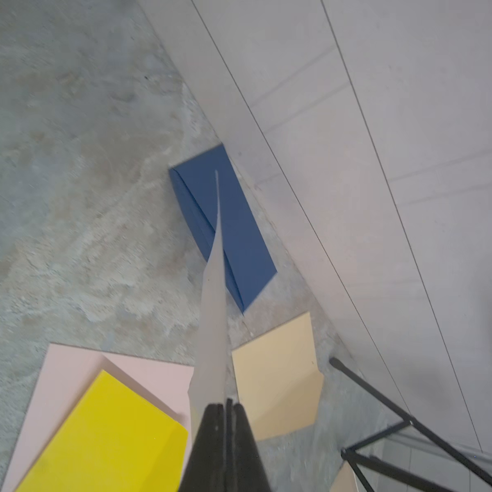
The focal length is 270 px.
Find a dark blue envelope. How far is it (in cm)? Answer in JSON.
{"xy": [251, 270], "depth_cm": 43.1}
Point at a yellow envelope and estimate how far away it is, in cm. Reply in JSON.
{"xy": [275, 364], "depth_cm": 45.1}
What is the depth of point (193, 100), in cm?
38.8
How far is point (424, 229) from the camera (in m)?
0.389
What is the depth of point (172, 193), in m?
0.348
